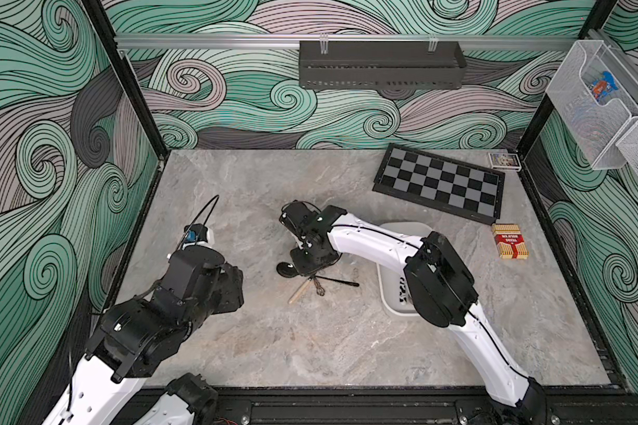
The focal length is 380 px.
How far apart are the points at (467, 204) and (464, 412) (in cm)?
50.5
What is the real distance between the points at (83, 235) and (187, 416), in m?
0.50
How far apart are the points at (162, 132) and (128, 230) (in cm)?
33.1
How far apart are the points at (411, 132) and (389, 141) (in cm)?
7.6
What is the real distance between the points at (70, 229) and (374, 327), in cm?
71.5
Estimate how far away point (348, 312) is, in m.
0.90
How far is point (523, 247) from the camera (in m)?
0.99
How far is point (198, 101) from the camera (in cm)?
114.0
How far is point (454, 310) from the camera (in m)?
0.59
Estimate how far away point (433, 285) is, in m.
0.57
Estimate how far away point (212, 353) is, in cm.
83.6
